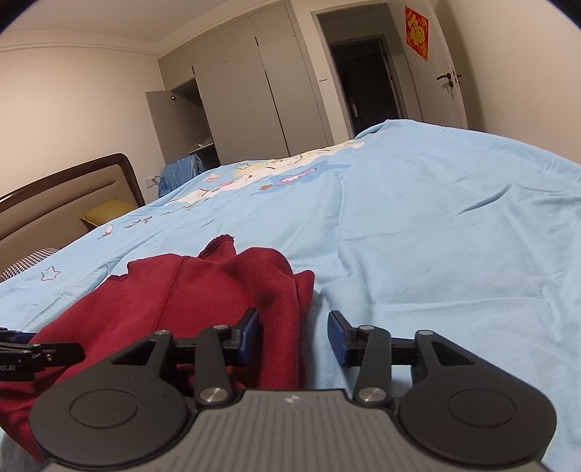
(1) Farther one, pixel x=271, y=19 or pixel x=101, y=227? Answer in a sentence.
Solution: Pixel x=271, y=19 is deeper.
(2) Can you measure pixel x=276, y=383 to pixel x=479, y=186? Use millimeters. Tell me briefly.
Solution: Looks like 356 mm.
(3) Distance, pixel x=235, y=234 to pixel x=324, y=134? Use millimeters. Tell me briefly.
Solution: Around 2672 mm.
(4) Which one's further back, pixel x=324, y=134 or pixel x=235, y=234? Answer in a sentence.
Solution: Pixel x=324, y=134 is the more distant one.
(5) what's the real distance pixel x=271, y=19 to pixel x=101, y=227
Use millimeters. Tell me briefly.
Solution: About 2906 mm, straight-line.
